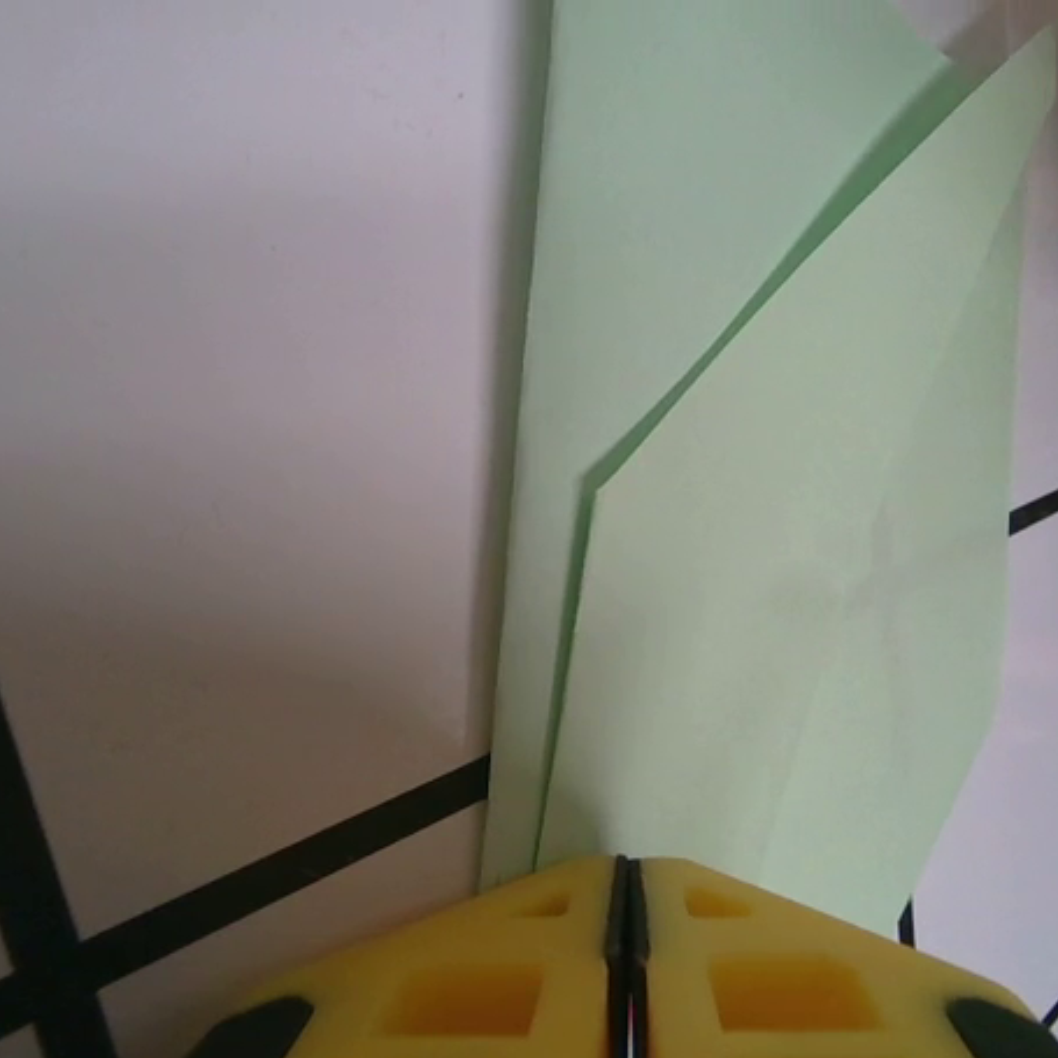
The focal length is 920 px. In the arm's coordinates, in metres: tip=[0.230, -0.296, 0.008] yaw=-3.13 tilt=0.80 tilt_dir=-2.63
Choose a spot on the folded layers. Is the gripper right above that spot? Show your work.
Folded layers: pixel (805, 535)
Where the gripper would land: (606, 887)
Error right in the picture ~ 0.031 m
Error up in the picture ~ 0.036 m
Picture right, in the arm's axes = (cos(yaw), sin(yaw)) = (cos(-3.13), sin(-3.13)) = (-1.000, -0.012)
Picture up, in the arm's axes = (-sin(yaw), cos(yaw)) = (0.012, -1.000)
Move = error right * picture right + error up * picture up = 0.031 * (-1.000, -0.012) + 0.036 * (0.012, -1.000) = (-0.031, -0.036) m
Goal = tip + move = (0.230, -0.296) + (-0.031, -0.036) = (0.199, -0.332) m
Length of the move = sqrt((-0.031)**2 + (-0.036)**2) = 0.048 m
Lined up (within 0.02 m)? 0.048 >= 0.02, so no
